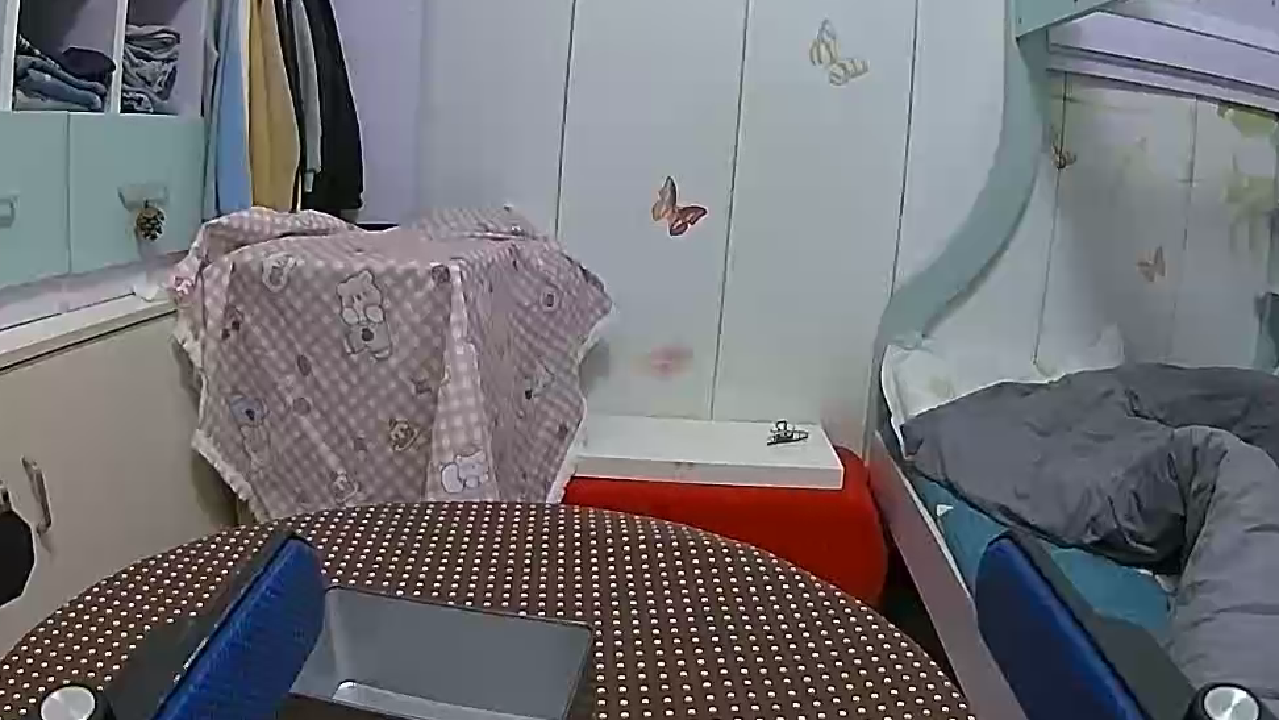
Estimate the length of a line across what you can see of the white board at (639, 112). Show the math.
True span: about 38.6 cm
Edges: (565, 106), (736, 120)
Apparent span = sqrt((736 - 565)^2 + (120 - 106)^2) = 172 px
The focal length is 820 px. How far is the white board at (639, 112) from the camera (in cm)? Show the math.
Distance from the camera = focal length * true span / apparent span = 820 * 38.6 / 172 = 184.0 cm
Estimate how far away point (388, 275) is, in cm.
115.2
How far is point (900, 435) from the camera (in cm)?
159.2
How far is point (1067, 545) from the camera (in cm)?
113.6
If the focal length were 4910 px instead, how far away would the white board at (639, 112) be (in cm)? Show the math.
Distance from the camera = focal length * true span / apparent span = 4910 * 38.6 / 172 = 1101.9 cm
